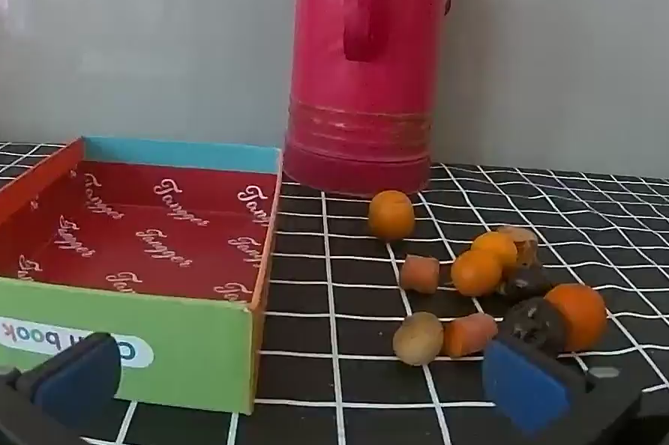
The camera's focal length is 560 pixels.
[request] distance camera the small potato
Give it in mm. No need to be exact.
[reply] 268 mm.
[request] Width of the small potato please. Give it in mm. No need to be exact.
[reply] 28 mm.
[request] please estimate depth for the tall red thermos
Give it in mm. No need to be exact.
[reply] 427 mm.
